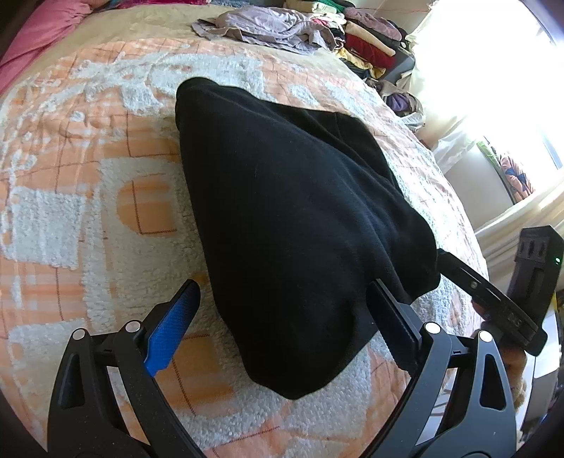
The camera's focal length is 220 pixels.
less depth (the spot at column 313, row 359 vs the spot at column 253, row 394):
spot at column 313, row 359
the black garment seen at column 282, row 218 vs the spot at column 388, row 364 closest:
black garment seen at column 282, row 218
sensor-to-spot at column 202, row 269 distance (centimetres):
14
